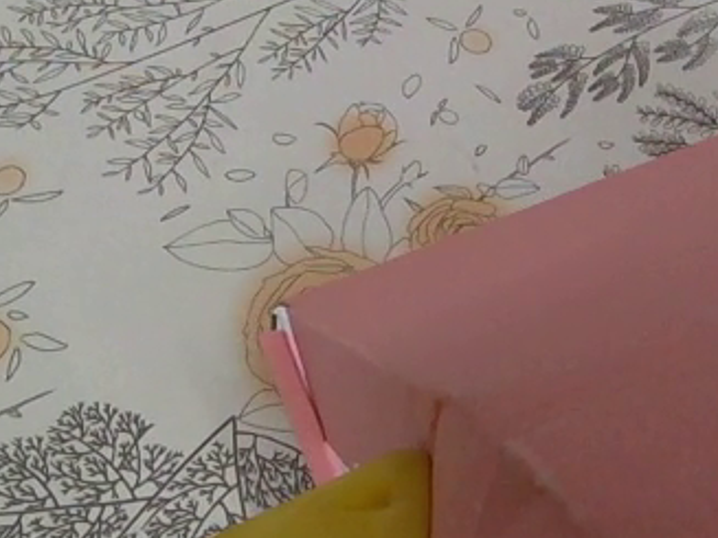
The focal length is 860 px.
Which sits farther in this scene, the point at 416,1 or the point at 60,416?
the point at 416,1

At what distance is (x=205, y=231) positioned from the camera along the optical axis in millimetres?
217

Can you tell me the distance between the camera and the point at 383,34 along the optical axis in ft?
0.802

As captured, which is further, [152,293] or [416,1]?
[416,1]

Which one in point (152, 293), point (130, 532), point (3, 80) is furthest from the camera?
point (3, 80)

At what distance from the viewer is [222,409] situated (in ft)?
0.655

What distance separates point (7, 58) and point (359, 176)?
0.331ft

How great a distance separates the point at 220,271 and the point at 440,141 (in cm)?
6.8

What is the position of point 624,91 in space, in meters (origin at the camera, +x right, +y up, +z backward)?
(0.078, 0.052, -0.242)

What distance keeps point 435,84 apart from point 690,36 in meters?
0.084

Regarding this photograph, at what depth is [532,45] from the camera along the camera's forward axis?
246 mm

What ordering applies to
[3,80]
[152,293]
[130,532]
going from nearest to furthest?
[130,532], [152,293], [3,80]

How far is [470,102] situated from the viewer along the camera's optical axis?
0.237 meters

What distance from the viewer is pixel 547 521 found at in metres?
0.076

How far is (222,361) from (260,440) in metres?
0.020

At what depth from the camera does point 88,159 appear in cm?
22.3

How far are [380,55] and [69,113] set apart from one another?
8.6 cm

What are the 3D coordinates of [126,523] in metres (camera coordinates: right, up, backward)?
(-0.049, -0.053, -0.189)

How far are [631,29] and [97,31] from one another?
157 millimetres

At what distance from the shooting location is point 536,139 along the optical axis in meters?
0.233

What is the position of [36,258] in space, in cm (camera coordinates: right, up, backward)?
(-7.7, 0.3, -21.1)

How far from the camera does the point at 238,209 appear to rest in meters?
0.219

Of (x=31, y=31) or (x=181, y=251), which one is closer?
(x=181, y=251)
